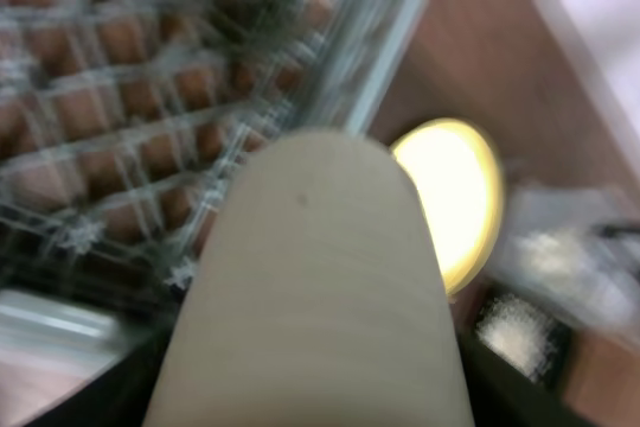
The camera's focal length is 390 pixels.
TCP approach offset of the dish rack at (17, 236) (inches) ... 5
end effector lateral offset to the dish rack (inches; count left as positive) ... 7
